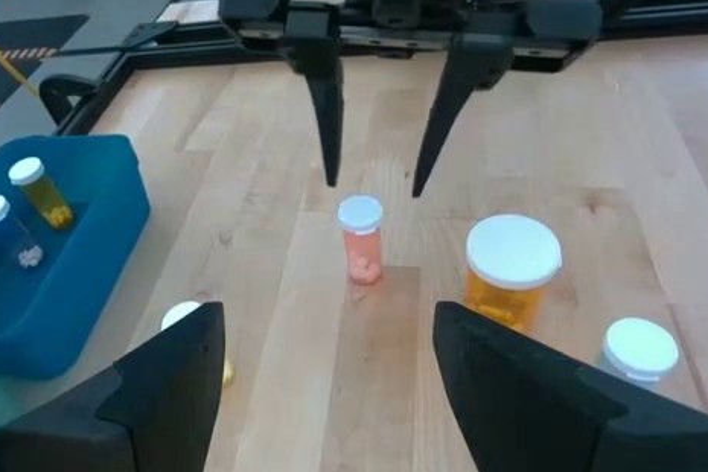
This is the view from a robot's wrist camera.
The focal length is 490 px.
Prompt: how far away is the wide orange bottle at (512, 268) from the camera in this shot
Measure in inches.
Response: 9.6

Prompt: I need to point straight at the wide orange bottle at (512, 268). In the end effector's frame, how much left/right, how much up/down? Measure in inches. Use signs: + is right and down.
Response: [4.0, 1.6]

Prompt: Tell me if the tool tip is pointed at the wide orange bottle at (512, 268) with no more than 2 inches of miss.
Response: no

